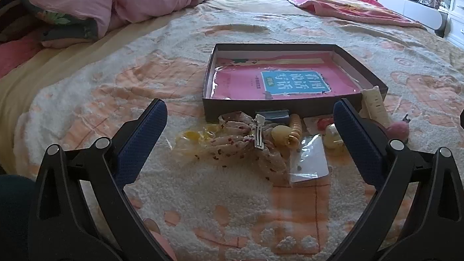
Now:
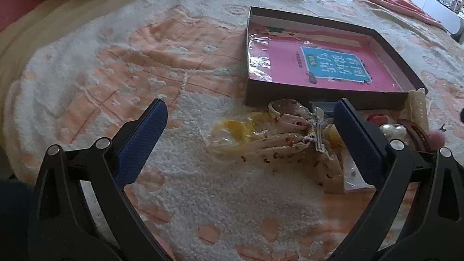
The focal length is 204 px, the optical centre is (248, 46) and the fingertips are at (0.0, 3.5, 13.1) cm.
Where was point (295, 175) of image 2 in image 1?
[242, 170]
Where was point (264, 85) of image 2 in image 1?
[217, 102]
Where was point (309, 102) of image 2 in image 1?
[255, 112]
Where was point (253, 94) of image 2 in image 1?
[209, 110]
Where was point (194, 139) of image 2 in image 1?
[163, 147]
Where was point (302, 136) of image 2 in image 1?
[243, 137]
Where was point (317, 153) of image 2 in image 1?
[257, 150]
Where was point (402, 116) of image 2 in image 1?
[361, 115]
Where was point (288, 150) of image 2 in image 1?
[231, 148]
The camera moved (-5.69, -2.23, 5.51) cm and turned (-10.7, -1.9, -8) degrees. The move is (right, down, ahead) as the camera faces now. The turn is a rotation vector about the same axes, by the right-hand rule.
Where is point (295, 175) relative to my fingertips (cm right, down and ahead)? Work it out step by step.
Match in image 1: (242, 170)
Lens distortion: too large to triangulate
Depth ~ 15.3 cm
Right of the camera ~ 4.2 cm
Down from the camera ~ 11.6 cm
Offset = (right, down, depth) - fingertips = (4.2, 11.6, 15.3) - (0.0, 3.5, 13.1) = (4.2, 8.1, 2.2) cm
Would closing now pinch that exact spot? no
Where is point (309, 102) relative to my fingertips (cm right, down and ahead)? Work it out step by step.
Match in image 1: (255, 112)
Lens distortion: too large to triangulate
Depth ~ 20.9 cm
Right of the camera ~ 6.7 cm
Down from the camera ~ 6.1 cm
Offset = (right, down, depth) - fingertips = (6.7, 6.1, 20.9) - (0.0, 3.5, 13.1) = (6.7, 2.6, 7.8) cm
Would closing now pinch that exact spot? no
